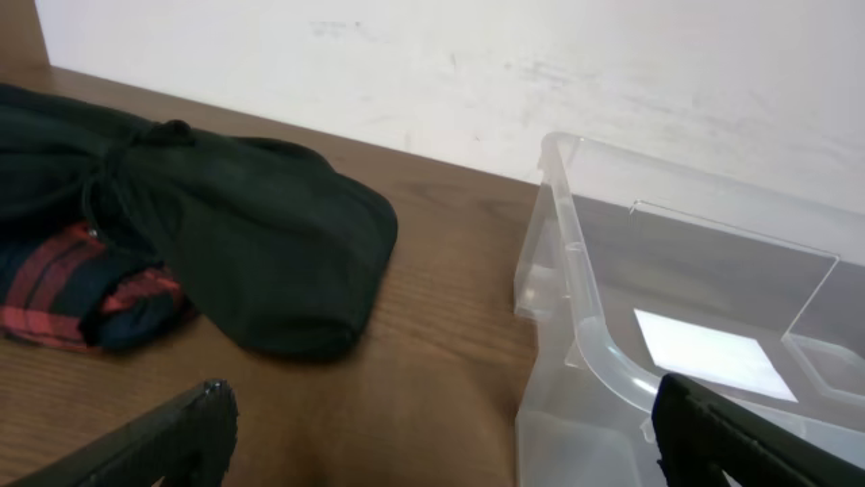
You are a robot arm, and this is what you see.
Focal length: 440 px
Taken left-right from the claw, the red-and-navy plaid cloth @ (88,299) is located 18.1 cm left.
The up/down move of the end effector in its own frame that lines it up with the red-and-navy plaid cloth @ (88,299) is 5.3 cm down.
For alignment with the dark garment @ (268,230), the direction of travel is left.
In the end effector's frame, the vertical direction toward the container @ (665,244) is down.
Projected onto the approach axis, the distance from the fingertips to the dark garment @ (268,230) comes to 17.2 cm.
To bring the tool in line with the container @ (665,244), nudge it right.
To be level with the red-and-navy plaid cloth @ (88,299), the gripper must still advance 11.9 cm.
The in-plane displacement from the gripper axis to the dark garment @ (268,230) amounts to 10.1 cm left and 3.7 cm down.
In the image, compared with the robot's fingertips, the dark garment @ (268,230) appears higher.
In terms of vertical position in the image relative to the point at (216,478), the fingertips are further up.
